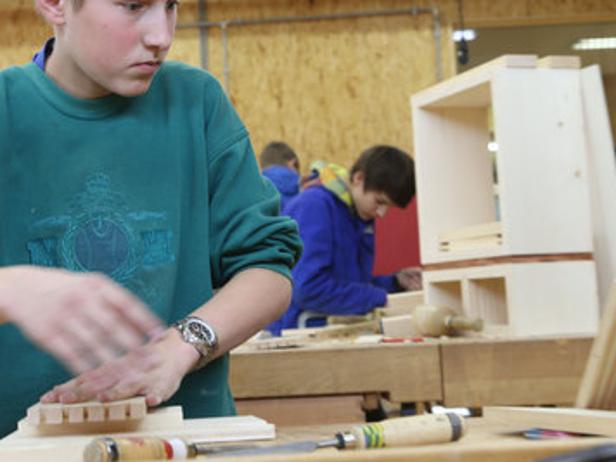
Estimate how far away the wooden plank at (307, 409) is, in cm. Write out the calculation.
Edge pixels: (240, 414), (362, 409)
Real size ≈ 32.1 cm
Size in pixels = √((362 - 240)² + (414 - 409)²) = 122 px
Focal length ≈ 1010 px
Depth = focal length · real size / size in pixels = 1010 · 32.1 / 122 = 265.7 cm
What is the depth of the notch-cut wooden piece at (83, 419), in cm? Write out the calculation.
Edge pixels: (19, 422), (149, 413)
Real size ≈ 16.1 cm
Size in pixels = √((149 - 19)² + (422 - 413)²) = 130 px
Depth = focal length · real size / size in pixels = 1010 · 16.1 / 130 = 125.1 cm
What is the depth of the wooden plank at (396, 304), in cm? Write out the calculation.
Edge pixels: (375, 310), (424, 302)
Real size ≈ 22.8 cm
Size in pixels = √((424 - 375)² + (310 - 302)²) = 50 px
Depth = focal length · real size / size in pixels = 1010 · 22.8 / 50 = 460.6 cm
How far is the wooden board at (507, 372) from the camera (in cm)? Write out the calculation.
Edge pixels: (440, 373), (584, 370)
Real size ≈ 36.8 cm
Size in pixels = √((584 - 440)² + (373 - 370)²) = 144 px
Depth = focal length · real size / size in pixels = 1010 · 36.8 / 144 = 258.1 cm
